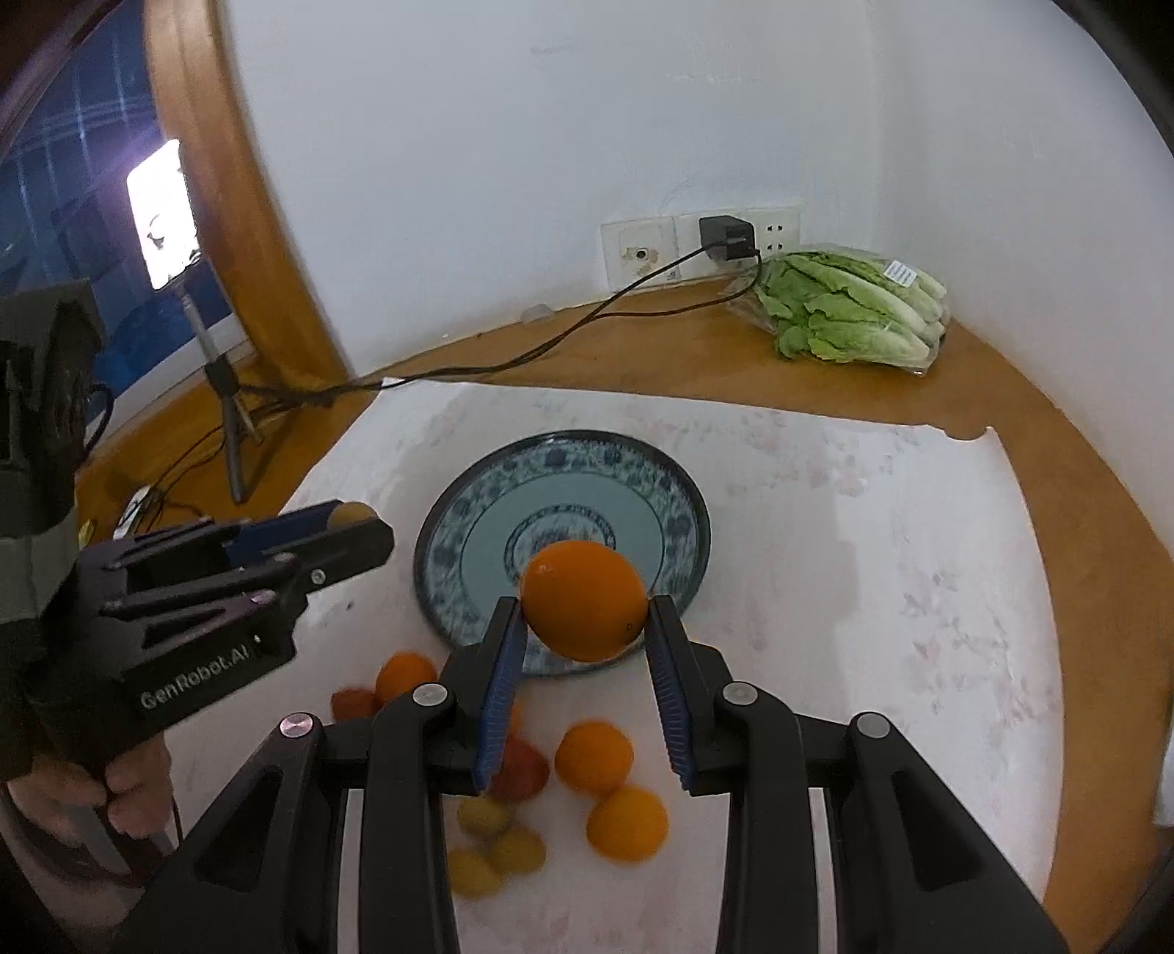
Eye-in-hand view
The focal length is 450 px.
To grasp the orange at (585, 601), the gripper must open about 3.3 centimetres.
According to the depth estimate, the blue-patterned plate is 30.1 centimetres from the camera.
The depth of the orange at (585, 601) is 10.4 centimetres.
